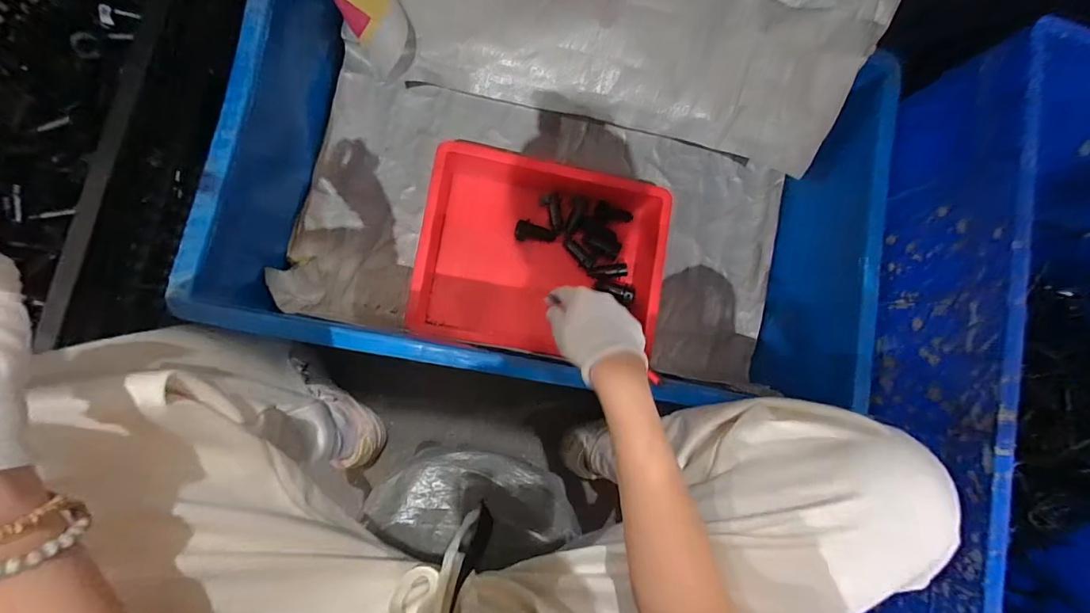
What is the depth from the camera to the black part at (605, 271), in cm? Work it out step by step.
Edge pixels: (587, 273), (628, 269)
Real span across the view ≈ 6.3 cm
Span in pixels = √((628 − 587)² + (273 − 269)²) = 41 px
Focal length ≈ 460 px
Distance from the camera = focal length × real span ÷ span in pixels = 460 × 6.3 ÷ 41 = 70.7 cm
